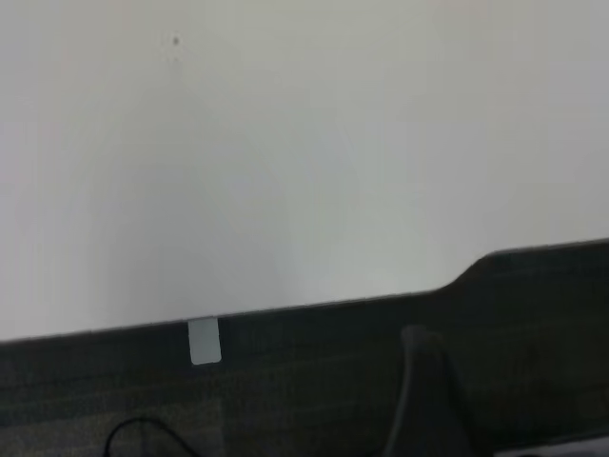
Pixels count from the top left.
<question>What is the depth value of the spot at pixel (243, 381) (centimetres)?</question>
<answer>The depth is 117.9 centimetres.</answer>
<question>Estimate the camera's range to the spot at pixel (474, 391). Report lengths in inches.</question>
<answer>It's about 49.0 inches away.</answer>
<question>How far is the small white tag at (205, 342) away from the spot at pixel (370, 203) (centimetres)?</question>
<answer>I'd say 80.3 centimetres.</answer>
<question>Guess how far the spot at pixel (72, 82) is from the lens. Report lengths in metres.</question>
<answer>That's 0.488 metres.</answer>
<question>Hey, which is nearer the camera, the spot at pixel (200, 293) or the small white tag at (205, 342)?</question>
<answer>The spot at pixel (200, 293) sits closer.</answer>
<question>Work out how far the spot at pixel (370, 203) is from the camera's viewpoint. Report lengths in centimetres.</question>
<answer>Around 47.3 centimetres.</answer>
